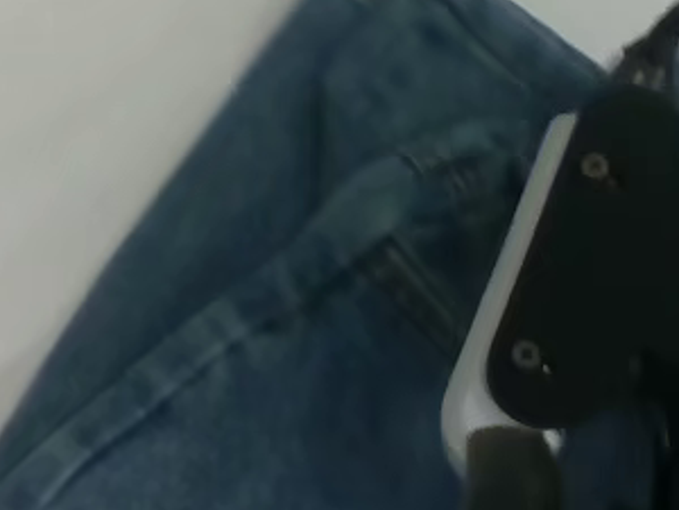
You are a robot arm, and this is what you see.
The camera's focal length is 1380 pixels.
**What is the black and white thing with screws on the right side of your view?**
It looks like part of my own gripper.

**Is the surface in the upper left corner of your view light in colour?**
Yes, the surface there is light.

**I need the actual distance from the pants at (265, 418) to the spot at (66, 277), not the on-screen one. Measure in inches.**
~2.6 inches

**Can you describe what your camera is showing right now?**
I see a blue denim garment with visible seams lying on a pale, plain surface. On the right, a black and white piece of the gripper with two screws covers part of the view. The picture is a bit dim and blurry.

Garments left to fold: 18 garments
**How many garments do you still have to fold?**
I still have 18 garments to fold.

